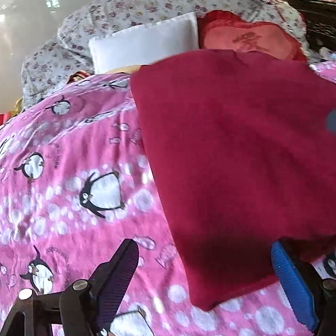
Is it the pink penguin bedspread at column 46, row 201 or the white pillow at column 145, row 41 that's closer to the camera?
The closer one is the pink penguin bedspread.
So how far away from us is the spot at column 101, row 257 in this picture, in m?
Close to 0.173 m.
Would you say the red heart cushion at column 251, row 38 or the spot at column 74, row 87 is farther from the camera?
I'd go with the red heart cushion at column 251, row 38.
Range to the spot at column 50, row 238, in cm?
It's roughly 19.5 cm from the lens.
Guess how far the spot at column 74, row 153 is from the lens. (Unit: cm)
Maybe 22.6 cm.
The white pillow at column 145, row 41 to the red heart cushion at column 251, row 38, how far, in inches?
About 14.9 in apart.
